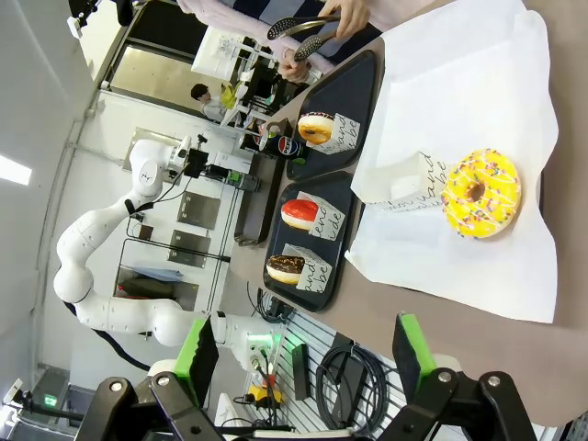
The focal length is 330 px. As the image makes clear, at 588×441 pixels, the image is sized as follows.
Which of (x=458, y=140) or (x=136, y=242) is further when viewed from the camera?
(x=136, y=242)

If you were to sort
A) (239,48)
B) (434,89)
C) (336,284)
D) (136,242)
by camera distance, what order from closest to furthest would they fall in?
(434,89)
(336,284)
(239,48)
(136,242)

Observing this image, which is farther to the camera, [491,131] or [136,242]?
[136,242]

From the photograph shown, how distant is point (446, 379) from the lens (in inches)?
3.37

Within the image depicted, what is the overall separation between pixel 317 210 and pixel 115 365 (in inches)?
181.23

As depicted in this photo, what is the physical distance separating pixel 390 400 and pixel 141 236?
4148 millimetres

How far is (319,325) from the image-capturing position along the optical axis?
843 mm

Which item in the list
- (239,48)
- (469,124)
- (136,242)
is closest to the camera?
(469,124)

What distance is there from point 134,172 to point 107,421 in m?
0.981

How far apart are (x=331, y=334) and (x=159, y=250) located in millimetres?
3859

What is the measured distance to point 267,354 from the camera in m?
1.014

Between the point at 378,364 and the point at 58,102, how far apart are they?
373.3cm

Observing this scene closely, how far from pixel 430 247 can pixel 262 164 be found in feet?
2.721

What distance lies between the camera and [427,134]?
40.4cm

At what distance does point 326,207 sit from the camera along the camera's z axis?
1.905 feet

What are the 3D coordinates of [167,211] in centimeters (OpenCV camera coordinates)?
(-167.6, -20.3, 417.8)

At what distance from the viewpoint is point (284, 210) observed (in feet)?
1.988

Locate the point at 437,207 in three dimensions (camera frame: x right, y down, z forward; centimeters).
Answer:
(17.5, -2.4, 38.2)

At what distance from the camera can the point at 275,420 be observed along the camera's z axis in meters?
0.859

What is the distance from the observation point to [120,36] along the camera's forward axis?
3753 millimetres

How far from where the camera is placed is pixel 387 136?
0.456 metres

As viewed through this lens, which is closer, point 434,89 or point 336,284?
point 434,89

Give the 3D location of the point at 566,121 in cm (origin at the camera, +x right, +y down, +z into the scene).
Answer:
(27.5, -10.7, 24.3)
